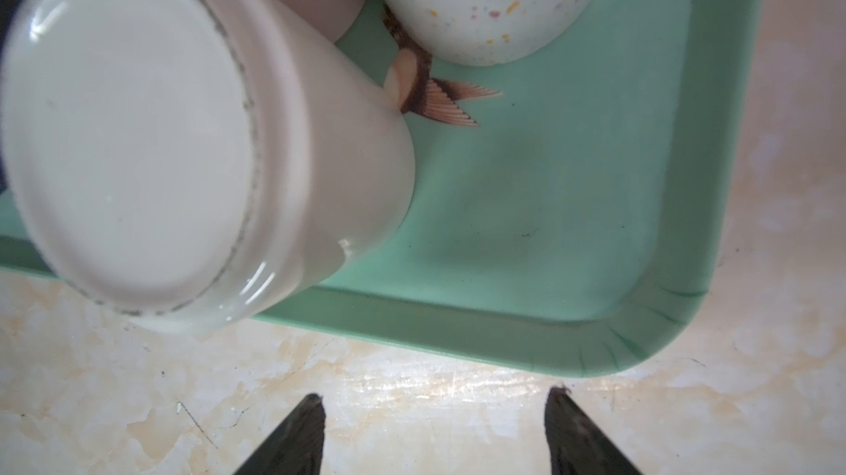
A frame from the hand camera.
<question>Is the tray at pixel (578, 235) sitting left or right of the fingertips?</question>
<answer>right</answer>
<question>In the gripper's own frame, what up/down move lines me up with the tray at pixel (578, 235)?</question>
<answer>up 3.0 cm</answer>
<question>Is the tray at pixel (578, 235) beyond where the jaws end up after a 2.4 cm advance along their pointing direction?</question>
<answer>yes</answer>
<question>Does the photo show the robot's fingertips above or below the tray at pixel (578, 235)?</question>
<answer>below</answer>
